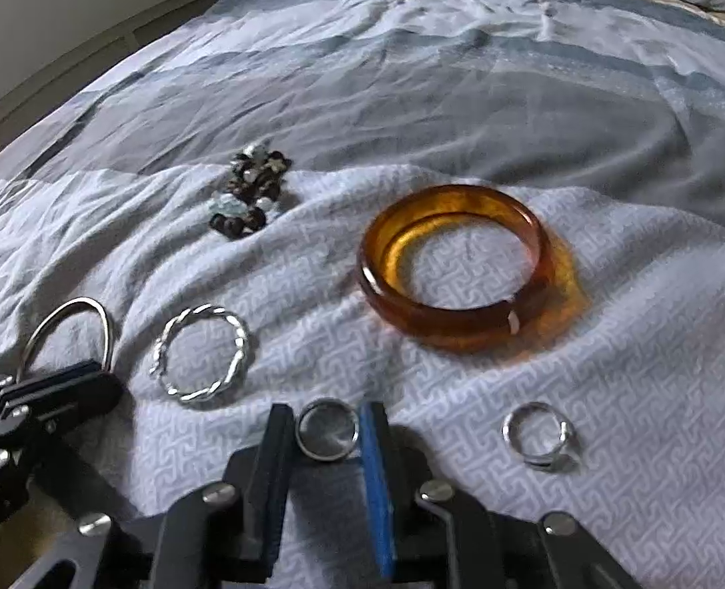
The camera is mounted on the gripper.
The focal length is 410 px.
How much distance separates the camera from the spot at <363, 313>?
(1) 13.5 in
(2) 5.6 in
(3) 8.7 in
(2)

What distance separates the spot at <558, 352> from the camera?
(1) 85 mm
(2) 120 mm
(2)

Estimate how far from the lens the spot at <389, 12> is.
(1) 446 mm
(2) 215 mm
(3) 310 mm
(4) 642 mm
(1)

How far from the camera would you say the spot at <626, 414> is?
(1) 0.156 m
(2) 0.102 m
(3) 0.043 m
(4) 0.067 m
(2)

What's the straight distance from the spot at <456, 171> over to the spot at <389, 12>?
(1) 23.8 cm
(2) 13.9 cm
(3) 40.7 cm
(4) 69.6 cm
(3)

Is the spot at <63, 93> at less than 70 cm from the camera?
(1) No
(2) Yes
(1)

